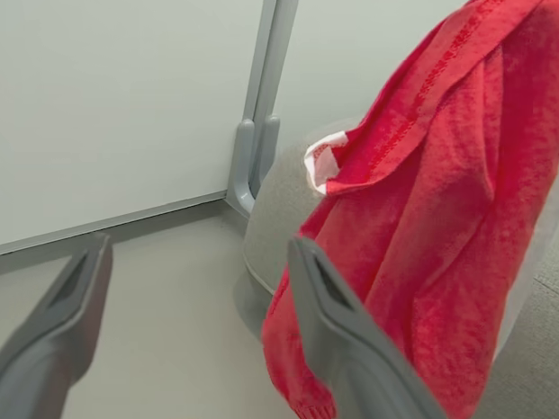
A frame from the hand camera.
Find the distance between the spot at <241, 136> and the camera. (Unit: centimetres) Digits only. 87
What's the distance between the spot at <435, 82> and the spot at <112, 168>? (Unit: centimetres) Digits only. 62
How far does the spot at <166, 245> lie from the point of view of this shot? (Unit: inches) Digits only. 34
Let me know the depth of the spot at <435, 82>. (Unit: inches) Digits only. 8
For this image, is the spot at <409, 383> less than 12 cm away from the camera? yep
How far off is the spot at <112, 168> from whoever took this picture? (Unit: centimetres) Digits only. 71
